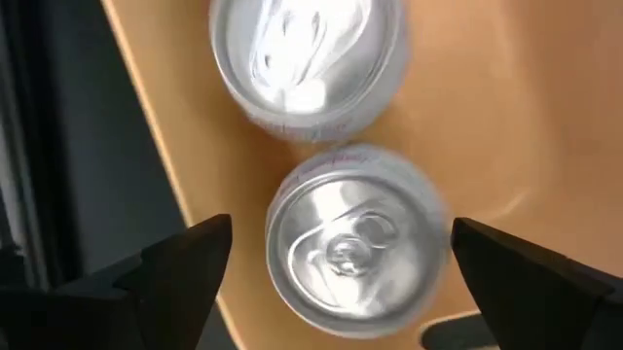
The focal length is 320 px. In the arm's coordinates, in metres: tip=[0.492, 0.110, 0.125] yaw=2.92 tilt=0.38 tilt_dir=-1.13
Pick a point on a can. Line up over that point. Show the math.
Can: pixel (352, 243)
Going straight down, the gripper lands at: (343, 232)
Offset right in the image ≈ 0.006 m
Offset up in the image ≈ 0.001 m
Image right, in the arm's axes = (cos(yaw), sin(yaw)) = (cos(2.92), sin(2.92)) = (-0.976, 0.220)
Image up, in the arm's axes = (-sin(yaw), cos(yaw)) = (-0.220, -0.976)
Move = offset right * image right + offset up * image up = 0.006 * (-0.976, 0.220) + 0.001 * (-0.220, -0.976) = (-0.006, 0.000) m
Goal = tip + move = (0.492, 0.110) + (-0.006, 0.000) = (0.486, 0.110) m
Length of the move = sqrt((-0.006)^2 + 0.000^2) = 0.006 m
Lined up to begin with (within 0.02 m)? 0.006 < 0.02, so yes
